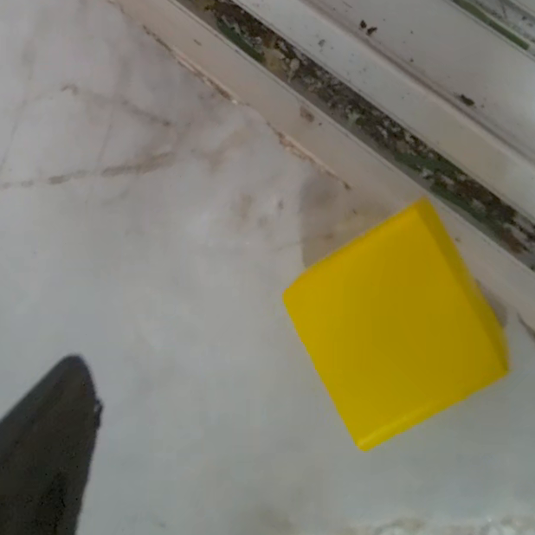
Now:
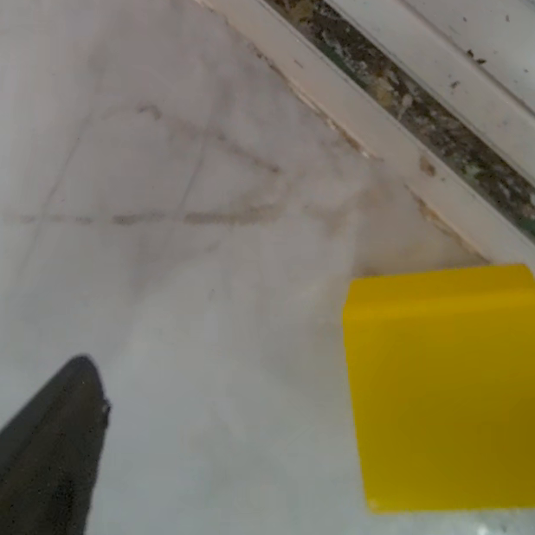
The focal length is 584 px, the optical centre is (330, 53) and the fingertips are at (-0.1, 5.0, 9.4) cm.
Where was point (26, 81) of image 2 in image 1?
out of view
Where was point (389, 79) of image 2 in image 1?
[280, 48]
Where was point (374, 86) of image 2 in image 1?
[265, 55]
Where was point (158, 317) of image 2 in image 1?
[89, 255]
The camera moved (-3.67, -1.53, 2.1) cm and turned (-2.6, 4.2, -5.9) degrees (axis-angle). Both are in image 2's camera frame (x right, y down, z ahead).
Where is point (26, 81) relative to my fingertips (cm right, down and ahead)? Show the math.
Match in image 1: out of view, so can't triangulate
Depth ~ 11.5 cm
Right of the camera = (x - centre x) * depth / focal length = (26 - 330) * 11.5 / 584 = -6.0 cm
Down from the camera = (y - centre y) * depth / focal length = (81 - 53) * 11.5 / 584 = 0.6 cm
Offset = (right, down, depth) - fingertips = (-6.0, 0.6, 11.5) - (-0.1, 5.0, 9.4) = (-5.9, -4.4, 2.1) cm
Would closing now pinch that exact spot? no
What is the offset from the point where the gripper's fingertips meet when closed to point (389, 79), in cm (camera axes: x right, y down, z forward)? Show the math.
Match in image 1: (280, 48)
Lens distortion: small
Corrected for the turn = (280, 48) rotated by (2.6, -4.2, 5.9) degrees = (239, 14)
Disparity in x = 239 - 389 = -150 px
Pixels from centre = 239 - 330 = -91 px
Depth = (focal length * move right - pixels from centre * move ahead) / disparity = (584 * (-3.67) - (-91) * 2.1) / (-150) = (-2143.28 - (-191.1)) / (-150) = -1952.18 / (-150) = 13.0 cm
Right of the camera = (x - centre x) * depth / focal length = (389 - 330) * 13.0 / 584 = 1.3 cm
Down from the camera = (y - centre y) * depth / focal length = (79 - 53) * 13.0 / 584 = 0.6 cm
Offset = (right, down, depth) - fingertips = (1.3, 0.6, 13.0) - (-0.1, 5.0, 9.4) = (1.4, -4.4, 3.6) cm
Would closing now pinch that exact spot? no
